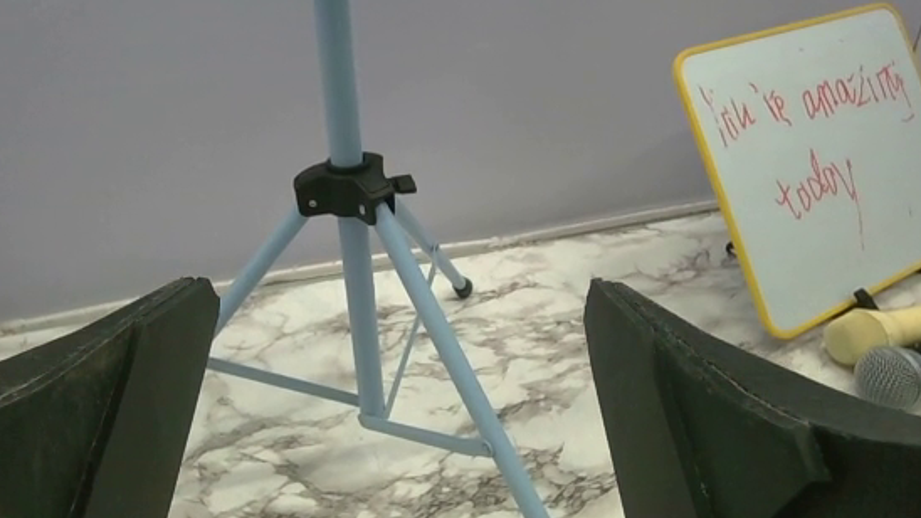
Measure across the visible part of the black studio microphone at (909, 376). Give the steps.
Real size ≈ 4.6 cm
Opposite edges: (904, 347), (915, 405)
Apparent size = √((915 - 904)² + (405 - 347)²) = 59 px
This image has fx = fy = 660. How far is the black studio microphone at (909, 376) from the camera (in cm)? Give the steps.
Depth = focal length · real size / apparent size = 660 · 4.6 / 59 = 51.5 cm
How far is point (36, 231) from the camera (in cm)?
66.1
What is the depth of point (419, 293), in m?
0.377
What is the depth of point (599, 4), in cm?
68.7
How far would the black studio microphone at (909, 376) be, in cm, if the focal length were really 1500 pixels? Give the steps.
Depth = focal length · real size / apparent size = 1500 · 4.6 / 59 = 116.9 cm
